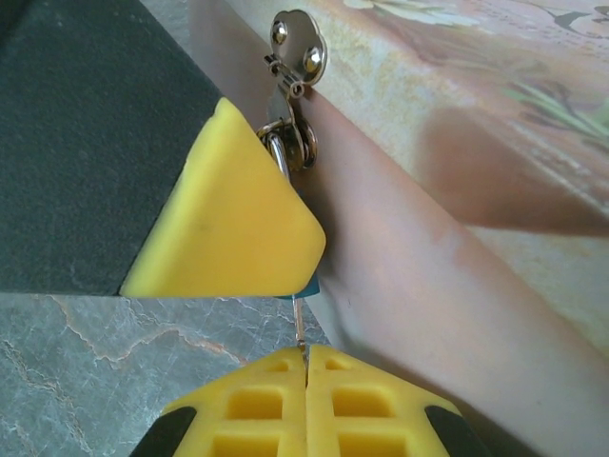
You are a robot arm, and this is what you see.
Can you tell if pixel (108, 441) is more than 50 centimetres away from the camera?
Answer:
No
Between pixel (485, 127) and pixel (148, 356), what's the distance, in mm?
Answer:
237 millimetres
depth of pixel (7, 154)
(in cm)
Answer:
5.0 centimetres
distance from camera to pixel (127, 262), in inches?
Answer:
2.2 inches
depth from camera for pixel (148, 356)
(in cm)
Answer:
22.9 centimetres
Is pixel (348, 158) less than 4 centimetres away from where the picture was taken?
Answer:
No
